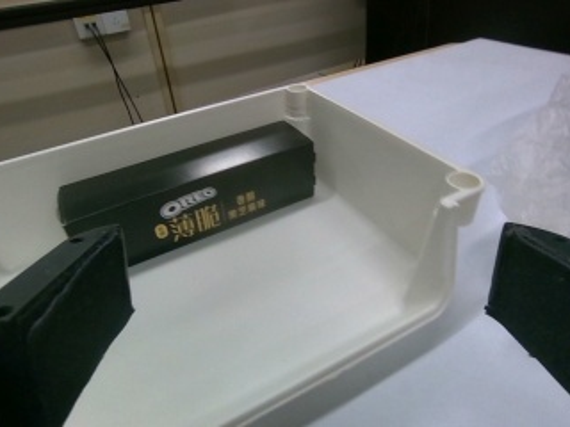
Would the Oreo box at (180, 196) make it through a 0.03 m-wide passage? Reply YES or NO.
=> NO
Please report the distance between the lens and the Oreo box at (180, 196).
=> About 27 cm
